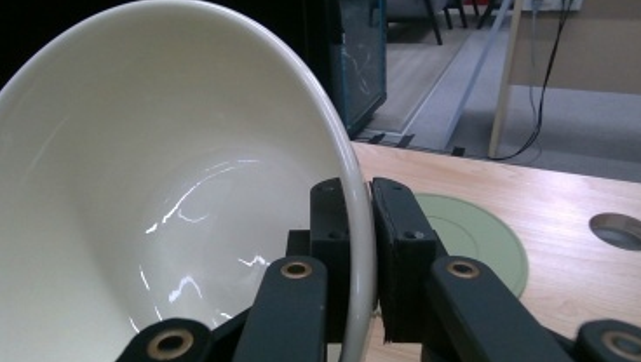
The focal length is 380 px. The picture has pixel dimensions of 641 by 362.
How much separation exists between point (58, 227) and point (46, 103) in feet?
0.17

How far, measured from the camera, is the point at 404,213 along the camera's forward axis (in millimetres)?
83

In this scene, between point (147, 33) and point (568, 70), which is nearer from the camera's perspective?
point (147, 33)

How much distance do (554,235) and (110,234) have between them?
33.6 centimetres

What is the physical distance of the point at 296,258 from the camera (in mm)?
74

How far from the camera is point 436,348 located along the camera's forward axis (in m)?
0.07

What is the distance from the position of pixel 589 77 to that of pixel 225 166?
1.44 m

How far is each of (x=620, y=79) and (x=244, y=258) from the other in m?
1.47

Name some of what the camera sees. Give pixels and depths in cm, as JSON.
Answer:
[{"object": "bowl", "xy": [133, 197], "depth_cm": 17.2}]

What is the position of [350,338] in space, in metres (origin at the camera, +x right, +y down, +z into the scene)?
(0.006, 0.031, 0.072)

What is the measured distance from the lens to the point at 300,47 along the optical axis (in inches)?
52.45

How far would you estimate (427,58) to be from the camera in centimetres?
276.2

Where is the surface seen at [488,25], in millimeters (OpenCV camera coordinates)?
(1497, -1385, 3351)

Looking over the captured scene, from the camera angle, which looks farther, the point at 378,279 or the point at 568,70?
the point at 568,70

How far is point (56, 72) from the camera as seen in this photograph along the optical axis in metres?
0.14

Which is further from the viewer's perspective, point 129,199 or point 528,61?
point 528,61

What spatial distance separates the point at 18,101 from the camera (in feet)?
0.46

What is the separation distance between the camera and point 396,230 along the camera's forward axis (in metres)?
0.07
